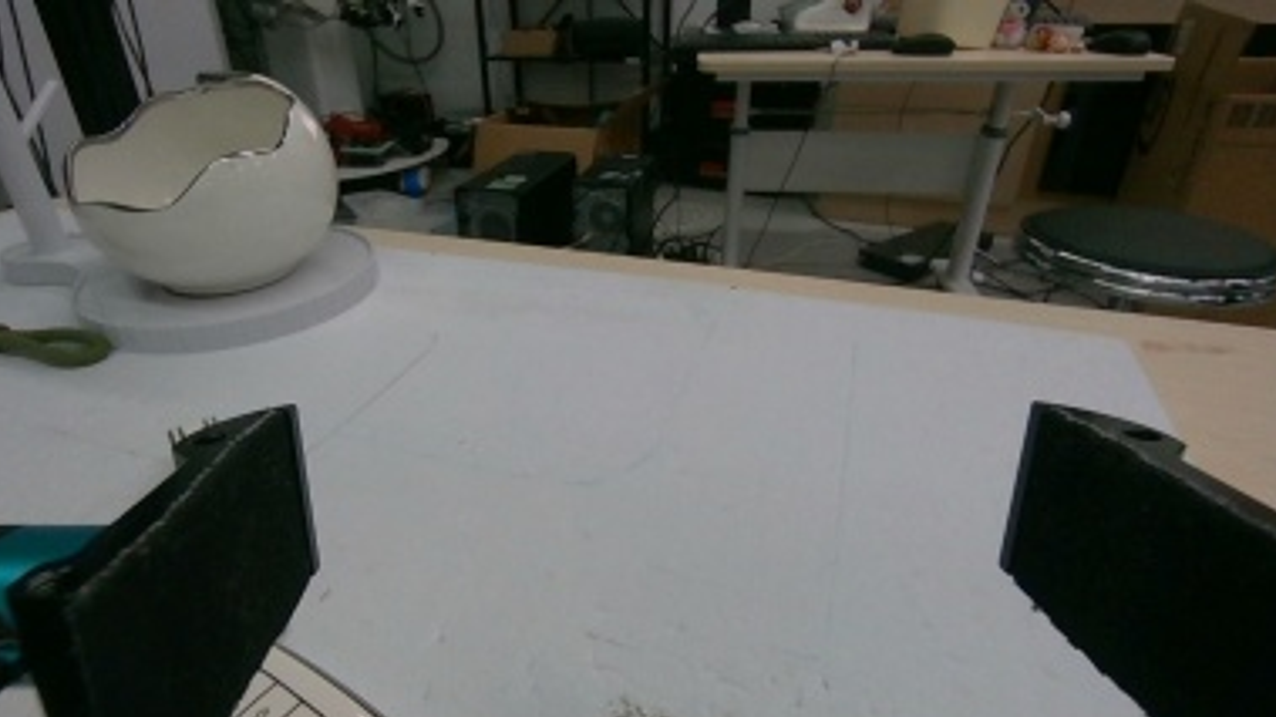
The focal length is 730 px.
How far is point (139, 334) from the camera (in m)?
0.37
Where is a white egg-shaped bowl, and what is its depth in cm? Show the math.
Pixel: (203, 183)
Edges: (78, 223), (333, 159)
Apparent size = √((333 - 78)² + (223 - 159)²) = 263 px
Physical size ≈ 12.9 cm
Depth = focal length · physical size / apparent size = 730 · 12.9 / 263 = 35.8 cm
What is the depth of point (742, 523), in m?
0.25
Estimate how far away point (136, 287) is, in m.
0.41
